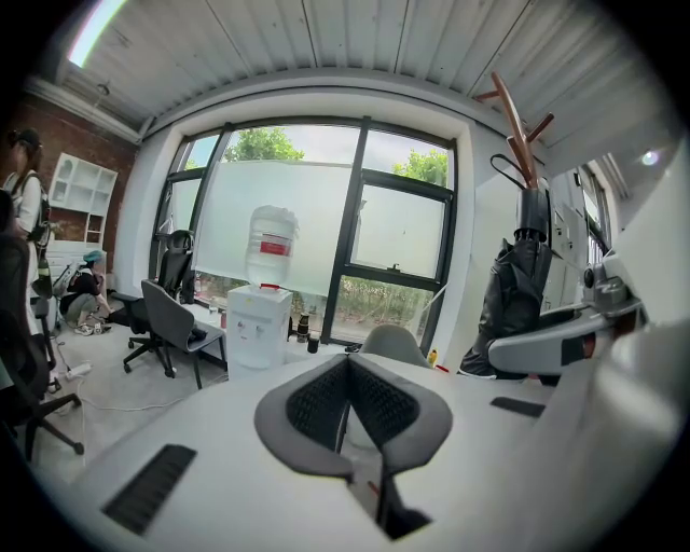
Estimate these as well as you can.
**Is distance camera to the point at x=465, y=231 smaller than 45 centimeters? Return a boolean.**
false

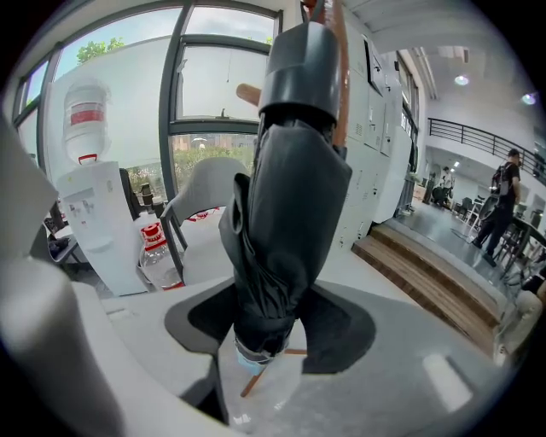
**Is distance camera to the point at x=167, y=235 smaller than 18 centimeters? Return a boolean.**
false

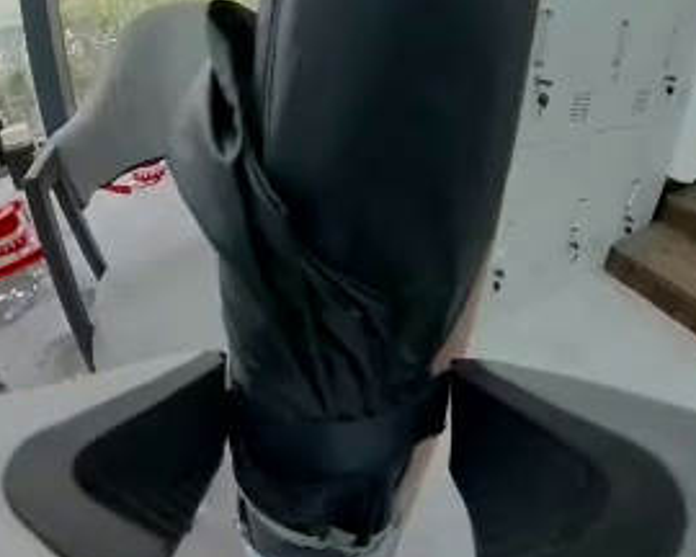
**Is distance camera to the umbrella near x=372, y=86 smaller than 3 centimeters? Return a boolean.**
false

